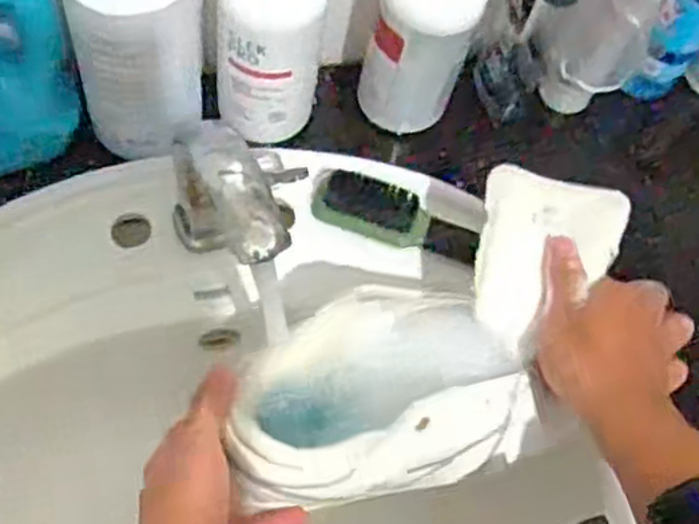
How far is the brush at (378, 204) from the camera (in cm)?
59.4
